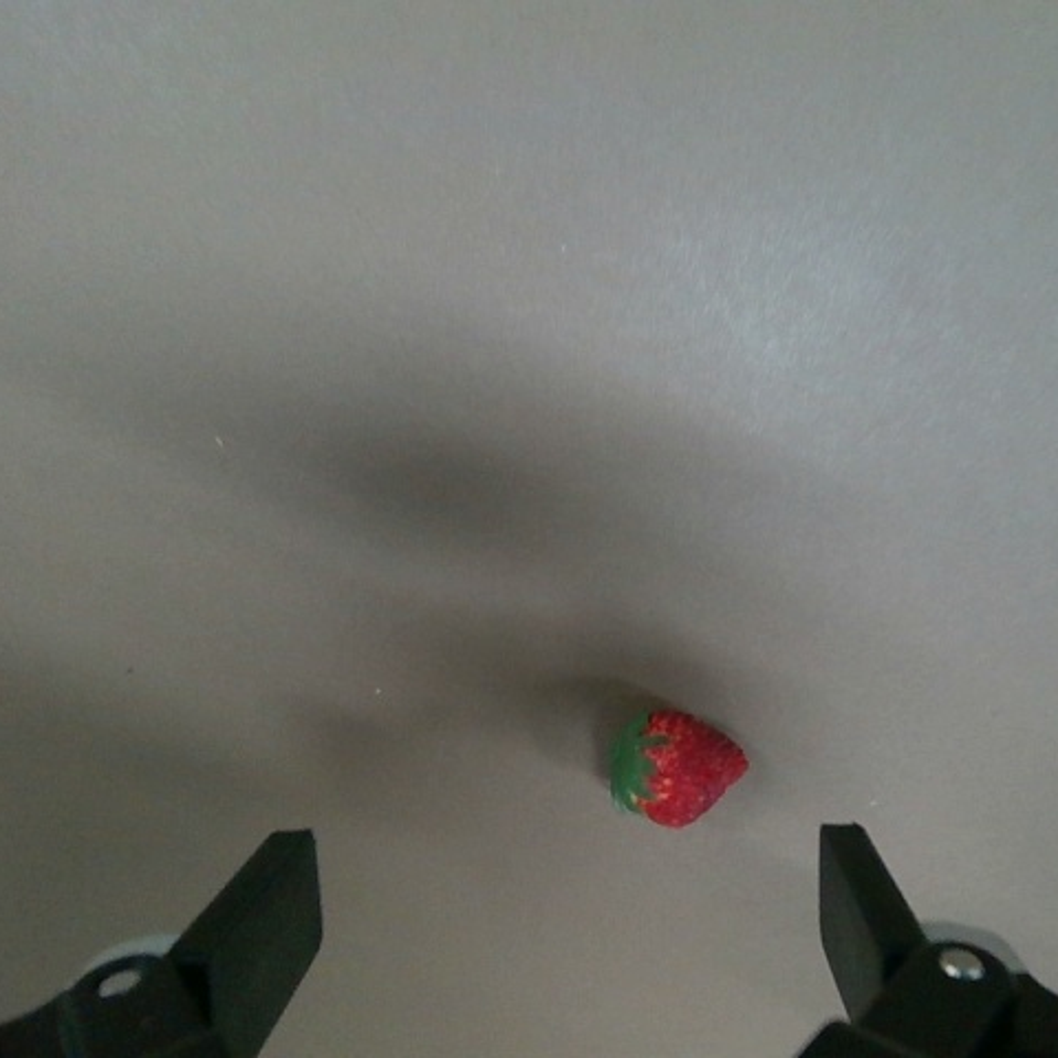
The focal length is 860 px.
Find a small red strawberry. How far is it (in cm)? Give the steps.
Position in the image: (673, 765)
Edge pixels: (627, 808), (708, 727)
Size in the image = √((708 − 627)² + (808 − 727)²) = 115 px
Physical size ≈ 3.1 cm
Depth = focal length × physical size / size in the image = 860 × 3.1 / 115 = 23.2 cm
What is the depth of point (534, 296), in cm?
22.7
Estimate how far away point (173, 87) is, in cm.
22.0
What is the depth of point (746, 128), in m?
0.216
